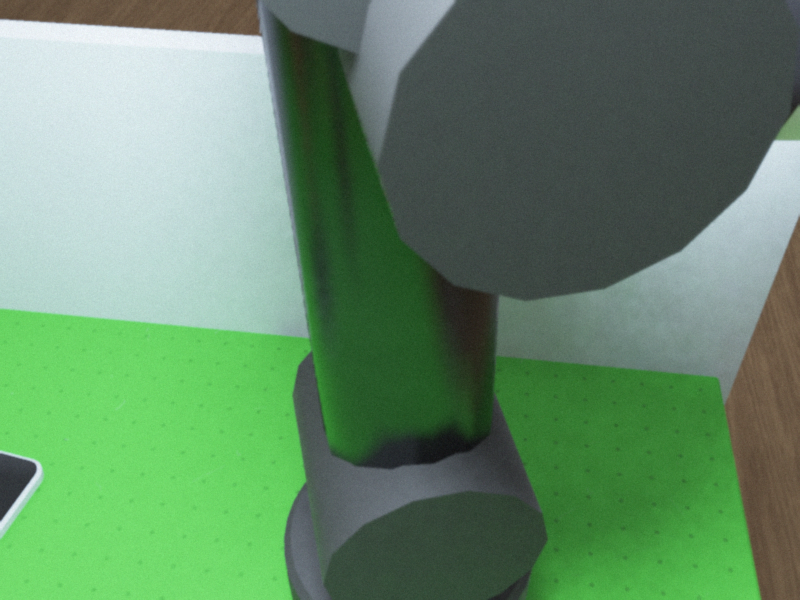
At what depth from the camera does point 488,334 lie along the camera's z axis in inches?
13.12

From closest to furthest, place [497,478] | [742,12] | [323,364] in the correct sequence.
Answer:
[742,12], [323,364], [497,478]

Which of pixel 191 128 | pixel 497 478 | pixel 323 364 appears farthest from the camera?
pixel 191 128

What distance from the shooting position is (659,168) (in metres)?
0.213

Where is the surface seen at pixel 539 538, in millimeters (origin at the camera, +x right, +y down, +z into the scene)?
(62, 106, 387)

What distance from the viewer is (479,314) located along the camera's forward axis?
318mm

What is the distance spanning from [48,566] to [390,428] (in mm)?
256

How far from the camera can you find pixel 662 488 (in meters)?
0.521

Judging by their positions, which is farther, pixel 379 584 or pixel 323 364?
pixel 379 584

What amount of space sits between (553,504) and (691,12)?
37.5cm

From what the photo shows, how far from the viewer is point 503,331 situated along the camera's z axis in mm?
585

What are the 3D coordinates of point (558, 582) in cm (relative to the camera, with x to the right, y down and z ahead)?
(8.7, 15.5, 47.6)

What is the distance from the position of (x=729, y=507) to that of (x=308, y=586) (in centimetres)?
25.3

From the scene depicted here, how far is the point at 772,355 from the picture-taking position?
1.842m

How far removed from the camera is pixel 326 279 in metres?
0.300

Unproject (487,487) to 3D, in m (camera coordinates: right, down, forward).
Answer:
(0.036, 0.077, 0.356)

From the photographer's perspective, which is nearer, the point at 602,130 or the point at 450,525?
the point at 602,130

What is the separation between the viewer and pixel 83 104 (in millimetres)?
506

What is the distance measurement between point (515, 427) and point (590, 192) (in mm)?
359

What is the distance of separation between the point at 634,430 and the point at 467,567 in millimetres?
206

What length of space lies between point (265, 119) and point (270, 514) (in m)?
0.228

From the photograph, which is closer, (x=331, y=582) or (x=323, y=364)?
(x=323, y=364)

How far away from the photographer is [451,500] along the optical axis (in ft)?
1.153
